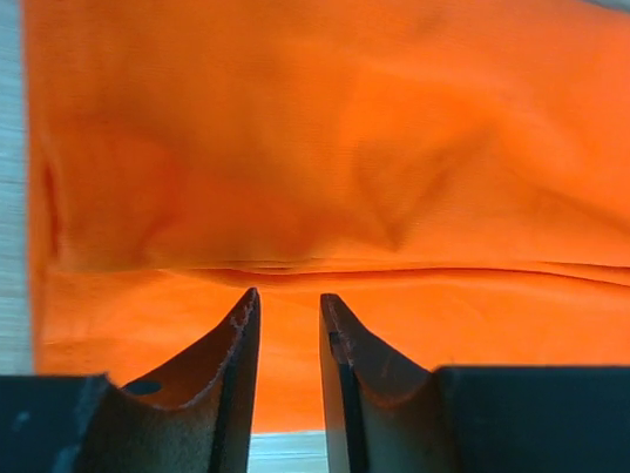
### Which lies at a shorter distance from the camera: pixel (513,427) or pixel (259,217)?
Pixel (513,427)

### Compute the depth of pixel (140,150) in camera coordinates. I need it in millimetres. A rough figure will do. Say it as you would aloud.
One hundred forty-three millimetres

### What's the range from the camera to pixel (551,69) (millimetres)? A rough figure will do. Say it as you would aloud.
One hundred sixty millimetres

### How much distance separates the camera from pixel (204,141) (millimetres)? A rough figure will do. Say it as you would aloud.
One hundred forty-seven millimetres

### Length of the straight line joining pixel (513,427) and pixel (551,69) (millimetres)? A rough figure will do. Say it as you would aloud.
One hundred sixty-one millimetres

